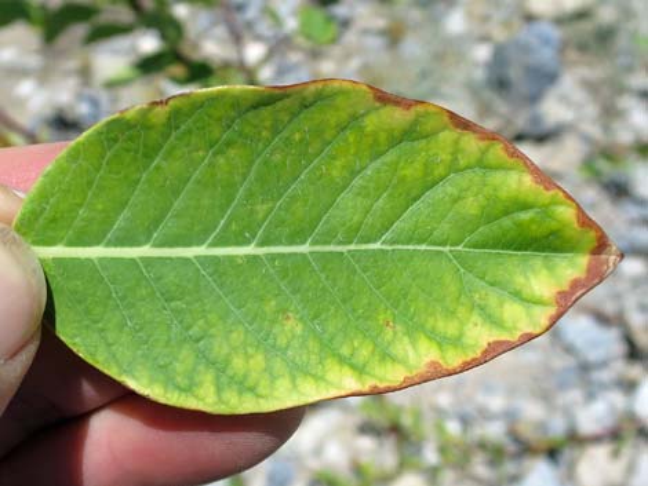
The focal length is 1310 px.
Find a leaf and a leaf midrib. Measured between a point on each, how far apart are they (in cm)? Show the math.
Leaf: at (301, 245), depth ≈ 15.3 cm
Leaf midrib: at (248, 252), depth ≈ 15.4 cm
Offset across the image ≈ 0.6 cm
Depth offset = 15.4 - 15.3 = 0.1 cm
Distance = √(offset across the image² + depth offset²) = √(0.6² + 0.1²) = 0.6 cm
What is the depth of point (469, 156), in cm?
14.9
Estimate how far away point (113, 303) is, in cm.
15.5
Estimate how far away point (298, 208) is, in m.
0.15
